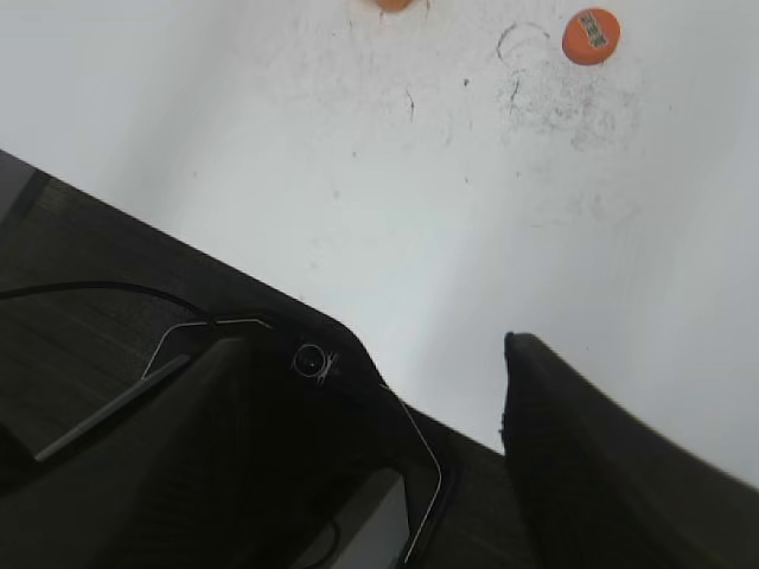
gripper tip distance to the orange cap located at <591, 36>: 269 millimetres
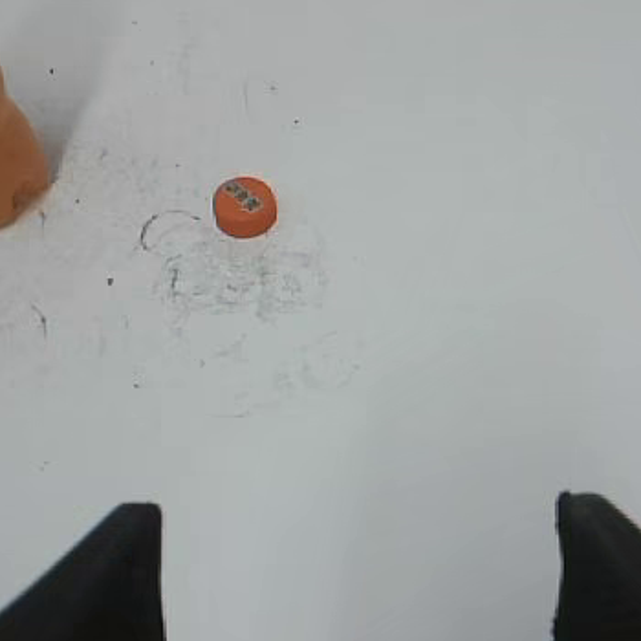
gripper tip distance to the orange cap: 320 millimetres
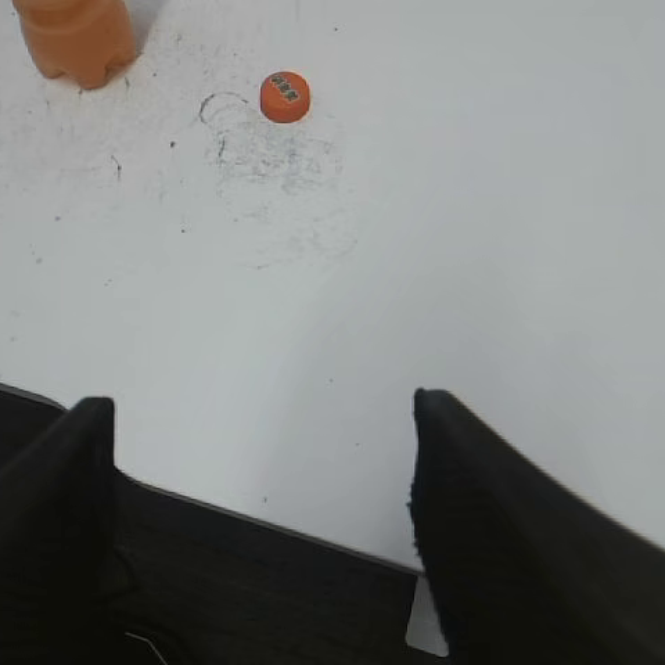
gripper tip distance to the orange cap: 305 millimetres
